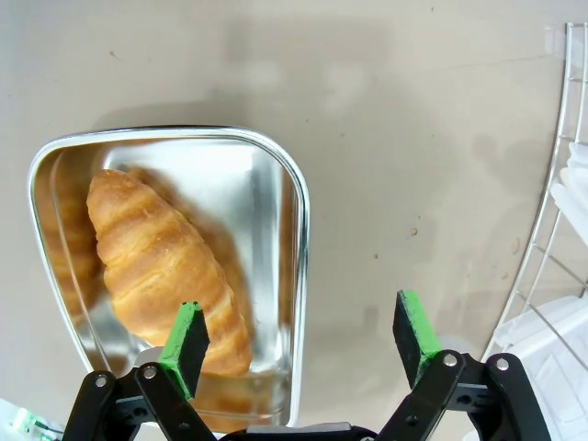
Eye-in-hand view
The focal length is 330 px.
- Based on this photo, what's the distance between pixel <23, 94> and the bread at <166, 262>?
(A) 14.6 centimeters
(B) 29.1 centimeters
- A
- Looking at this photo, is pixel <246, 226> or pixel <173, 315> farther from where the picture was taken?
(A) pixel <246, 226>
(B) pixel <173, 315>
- A
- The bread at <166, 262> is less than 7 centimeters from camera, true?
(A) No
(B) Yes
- A
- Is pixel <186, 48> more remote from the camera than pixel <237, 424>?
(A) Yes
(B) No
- B
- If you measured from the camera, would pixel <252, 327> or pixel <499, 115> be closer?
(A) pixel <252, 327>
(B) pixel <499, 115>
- B
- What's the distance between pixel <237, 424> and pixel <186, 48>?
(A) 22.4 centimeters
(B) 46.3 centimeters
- A
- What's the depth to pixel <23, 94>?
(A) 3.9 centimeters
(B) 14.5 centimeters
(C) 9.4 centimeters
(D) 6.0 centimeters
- B
